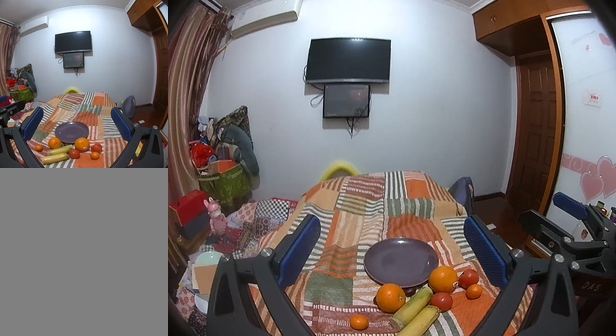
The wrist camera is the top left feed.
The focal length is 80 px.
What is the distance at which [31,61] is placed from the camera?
1.53m

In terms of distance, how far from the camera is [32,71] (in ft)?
5.10

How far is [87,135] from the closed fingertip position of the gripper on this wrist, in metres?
0.32

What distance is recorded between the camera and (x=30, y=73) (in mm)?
1515

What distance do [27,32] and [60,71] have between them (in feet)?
4.83

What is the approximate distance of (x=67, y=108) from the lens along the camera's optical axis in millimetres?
689

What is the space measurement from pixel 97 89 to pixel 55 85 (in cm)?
88.3

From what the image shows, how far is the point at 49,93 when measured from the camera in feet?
5.42

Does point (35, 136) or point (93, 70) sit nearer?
point (35, 136)

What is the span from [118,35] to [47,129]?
6.287ft

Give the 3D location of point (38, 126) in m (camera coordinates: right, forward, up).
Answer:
(-0.283, 0.397, -0.273)

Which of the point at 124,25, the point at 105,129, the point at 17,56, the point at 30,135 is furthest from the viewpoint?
the point at 17,56

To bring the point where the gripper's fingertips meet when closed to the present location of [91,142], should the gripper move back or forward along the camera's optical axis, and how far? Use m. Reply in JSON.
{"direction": "forward", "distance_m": 0.184}

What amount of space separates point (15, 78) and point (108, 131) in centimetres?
200.0

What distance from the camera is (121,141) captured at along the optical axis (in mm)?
288

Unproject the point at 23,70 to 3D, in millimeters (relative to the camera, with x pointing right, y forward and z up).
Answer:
(-1362, 1405, 327)

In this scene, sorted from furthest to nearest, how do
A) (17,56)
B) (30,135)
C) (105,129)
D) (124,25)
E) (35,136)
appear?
(17,56) > (124,25) > (105,129) > (35,136) > (30,135)

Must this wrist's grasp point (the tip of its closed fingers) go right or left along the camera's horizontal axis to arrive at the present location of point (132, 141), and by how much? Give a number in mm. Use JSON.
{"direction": "right", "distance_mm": 55}

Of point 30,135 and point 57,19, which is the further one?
point 57,19

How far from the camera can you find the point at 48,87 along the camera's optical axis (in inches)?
64.04

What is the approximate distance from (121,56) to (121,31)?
593 mm

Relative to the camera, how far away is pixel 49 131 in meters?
0.39

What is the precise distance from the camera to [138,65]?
4.797 ft

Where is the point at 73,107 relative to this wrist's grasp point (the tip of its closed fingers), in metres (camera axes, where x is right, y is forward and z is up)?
(-0.087, 0.574, -0.177)

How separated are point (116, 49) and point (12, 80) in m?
2.34

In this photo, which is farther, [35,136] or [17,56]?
[17,56]

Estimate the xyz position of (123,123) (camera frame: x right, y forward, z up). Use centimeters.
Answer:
(4.8, 7.9, -4.6)
